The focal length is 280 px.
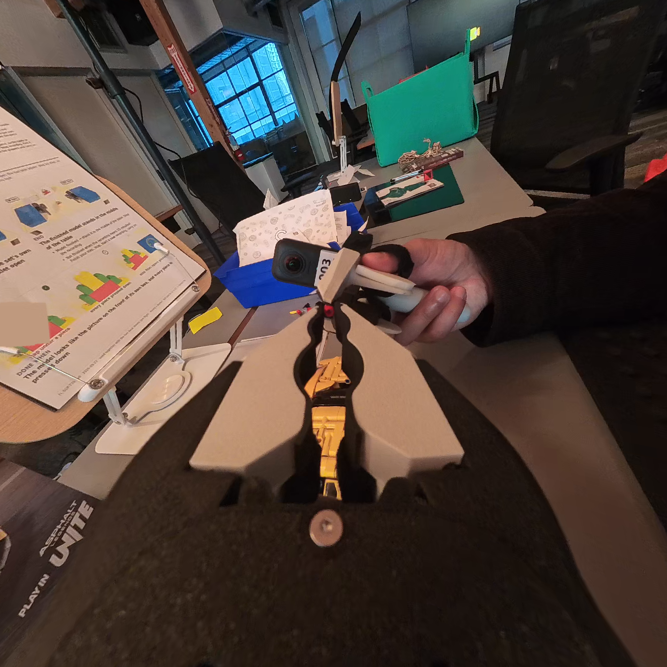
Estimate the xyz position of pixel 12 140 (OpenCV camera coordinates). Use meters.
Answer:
(-0.417, -0.251, 0.363)

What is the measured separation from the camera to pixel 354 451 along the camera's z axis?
0.078 metres

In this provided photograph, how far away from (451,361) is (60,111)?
17.063 ft

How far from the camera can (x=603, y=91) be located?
78.5 centimetres

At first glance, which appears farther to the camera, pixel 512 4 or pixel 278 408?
pixel 512 4

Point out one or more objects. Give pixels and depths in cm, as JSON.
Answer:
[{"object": "wooden stand", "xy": [32, 418], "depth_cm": 27.9}, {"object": "grey table", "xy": [505, 397], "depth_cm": 28.0}, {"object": "instruction sheet", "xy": [83, 274], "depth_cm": 35.6}, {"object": "yellow toy car", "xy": [328, 426], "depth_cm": 24.7}, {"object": "green bag", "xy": [422, 119], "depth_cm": 112.5}, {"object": "blue bin", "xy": [260, 285], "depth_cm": 58.7}]

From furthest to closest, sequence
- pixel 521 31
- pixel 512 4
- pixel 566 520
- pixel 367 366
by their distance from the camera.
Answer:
pixel 512 4 → pixel 521 31 → pixel 566 520 → pixel 367 366

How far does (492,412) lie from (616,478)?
0.091 meters

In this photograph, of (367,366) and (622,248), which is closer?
(367,366)

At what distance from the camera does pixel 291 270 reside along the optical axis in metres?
0.296

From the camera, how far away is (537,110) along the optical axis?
94.7cm

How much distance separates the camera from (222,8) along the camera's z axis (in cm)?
406.3

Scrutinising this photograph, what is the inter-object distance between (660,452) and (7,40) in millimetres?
5411

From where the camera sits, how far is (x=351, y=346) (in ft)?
0.343

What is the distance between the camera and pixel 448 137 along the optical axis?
1144 millimetres

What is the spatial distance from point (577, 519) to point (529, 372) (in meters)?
0.134

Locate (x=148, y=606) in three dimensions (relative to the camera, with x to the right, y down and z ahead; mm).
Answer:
(-27, 40, 41)

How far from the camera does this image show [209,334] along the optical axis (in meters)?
0.617
